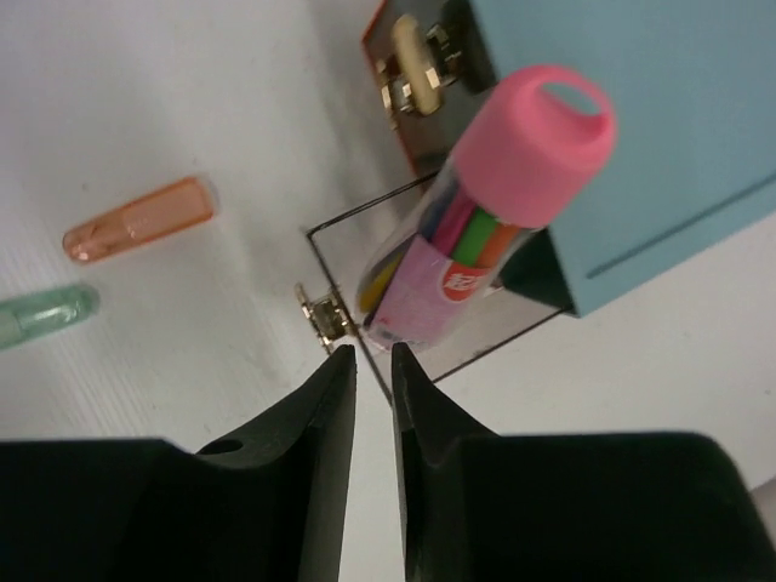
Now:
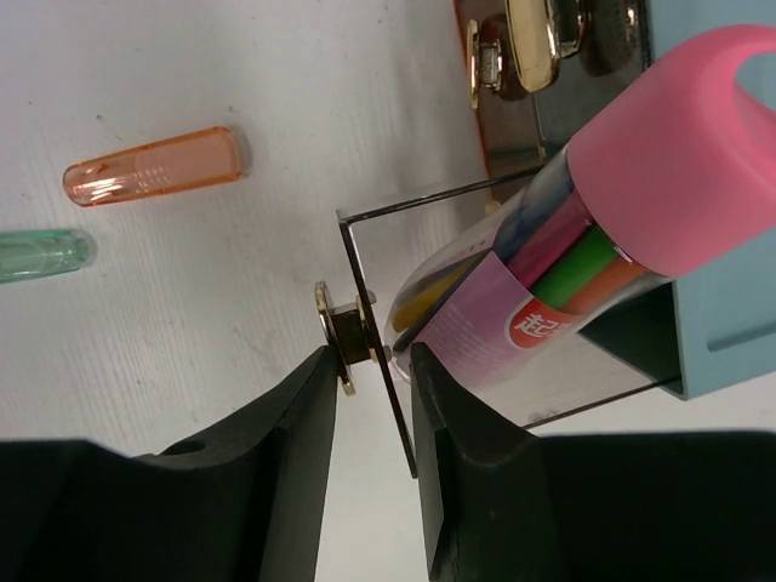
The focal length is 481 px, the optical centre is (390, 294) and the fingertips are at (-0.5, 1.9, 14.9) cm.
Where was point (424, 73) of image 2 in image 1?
[351, 105]
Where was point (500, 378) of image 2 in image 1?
[447, 331]
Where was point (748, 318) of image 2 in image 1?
[610, 250]
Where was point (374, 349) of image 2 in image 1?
[348, 326]
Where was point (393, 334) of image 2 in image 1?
[361, 314]
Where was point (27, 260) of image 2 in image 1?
[41, 317]
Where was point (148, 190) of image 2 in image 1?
[138, 240]
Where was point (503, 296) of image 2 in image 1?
[432, 266]
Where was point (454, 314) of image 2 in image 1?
[401, 287]
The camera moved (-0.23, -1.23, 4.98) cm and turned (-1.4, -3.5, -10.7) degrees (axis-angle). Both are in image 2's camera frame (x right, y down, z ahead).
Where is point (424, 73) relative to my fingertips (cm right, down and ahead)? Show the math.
Match in image 1: (351, 105)
Lens distortion: small
Without the rotation = (351, 105) rotated by (1.4, 3.5, 10.7) degrees = (417, 90)
Disparity in y = 90 − 73 = 17 px
Pixels from centre = 90 − 294 = -204 px
Depth = (focal length × move down − pixels from centre × move ahead) / disparity = (481 × (-1.23) − (-204) × 4.98) / 17 = (-591.63 − (-1015.92)) / 17 = 424.29 / 17 = 25.0 cm
Right of the camera = (x − centre x) × depth / focal length = (424 − 390) × 25.0 / 481 = 1.8 cm
Down from the camera = (y − centre y) × depth / focal length = (73 − 294) × 25.0 / 481 = -11.5 cm
From the fingertips = (right, down, depth) − fingertips = (1.8, -11.5, 25.0) − (-0.5, 1.9, 14.9) = (2.3, -13.4, 10.1) cm
Between the fingers? no
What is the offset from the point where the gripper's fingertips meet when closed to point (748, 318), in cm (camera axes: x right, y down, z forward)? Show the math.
Match in image 1: (610, 250)
Lens distortion: small
Without the rotation = (610, 250) rotated by (1.4, 3.5, 10.7) degrees = (652, 282)
Disparity in x = 652 − 748 = -96 px
Pixels from centre = 652 − 390 = 262 px
Depth = (focal length × move right − pixels from centre × move ahead) / disparity = (481 × (-0.23) − 262 × 4.98) / (-96) = (-110.63 − 1304.76) / (-96) = -1415.39 / (-96) = 14.7 cm
Right of the camera ≈ 11.1 cm
Down from the camera ≈ 0.7 cm
From the fingertips = (right, down, depth) − fingertips = (11.1, 0.7, 14.7) − (-0.5, 1.9, 14.9) = (11.6, -1.2, -0.2) cm
Between the fingers? no
